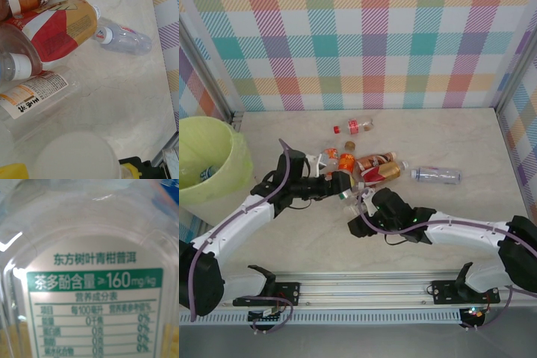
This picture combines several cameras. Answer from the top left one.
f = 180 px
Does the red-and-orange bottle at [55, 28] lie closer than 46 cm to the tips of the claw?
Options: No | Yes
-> Yes
